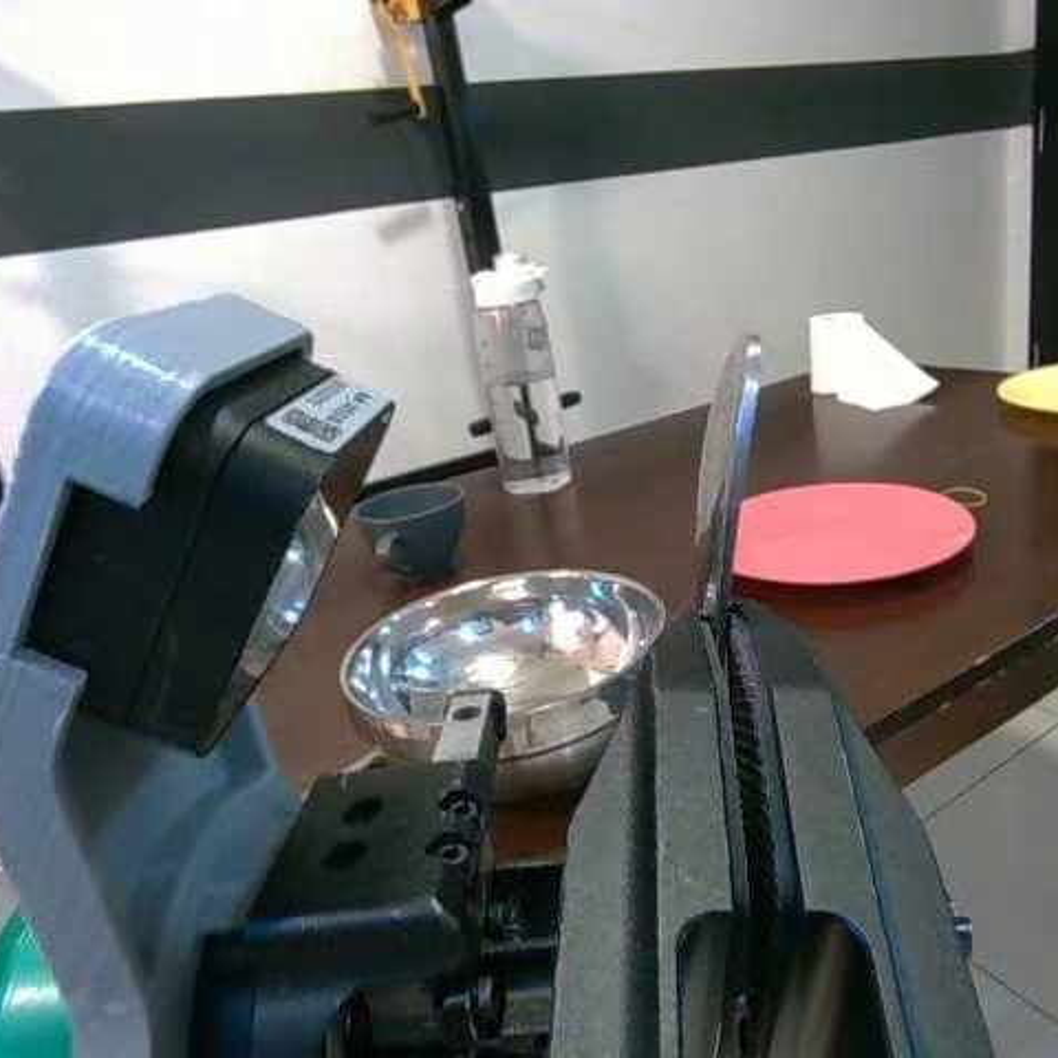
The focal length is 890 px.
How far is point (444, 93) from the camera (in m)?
0.96
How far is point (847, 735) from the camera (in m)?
0.08
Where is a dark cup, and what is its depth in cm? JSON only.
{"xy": [411, 530], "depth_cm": 69.0}
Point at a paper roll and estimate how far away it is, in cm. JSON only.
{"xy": [858, 358], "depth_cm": 102.9}
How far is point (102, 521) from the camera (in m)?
0.10
